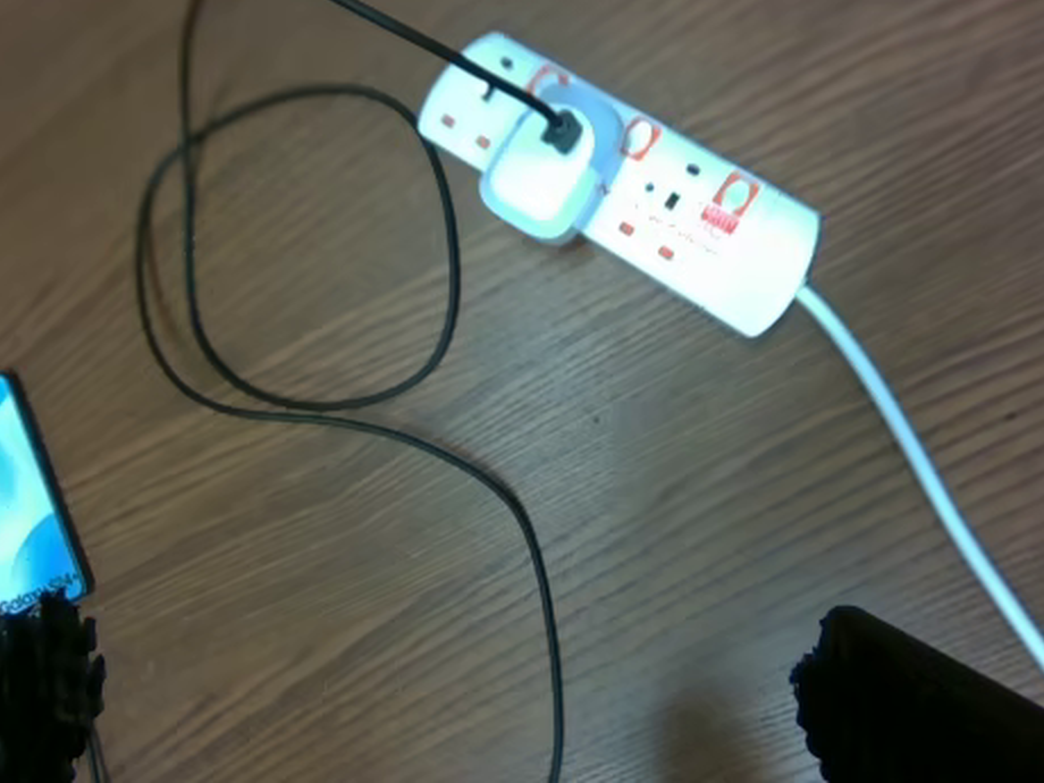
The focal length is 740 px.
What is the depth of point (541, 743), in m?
0.397
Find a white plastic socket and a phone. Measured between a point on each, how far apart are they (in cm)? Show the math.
White plastic socket: pixel (677, 207), depth ≈ 34.8 cm
Phone: pixel (26, 543), depth ≈ 47.8 cm
Difference in the image plane ≈ 43.1 cm
Depth difference = 47.8 − 34.8 = 13.0 cm
Total distance = √(difference in the image plane² + depth difference²) = √(43.1² + 13.0²) = 45.0 cm
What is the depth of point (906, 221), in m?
0.345
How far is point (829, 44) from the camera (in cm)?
35.3
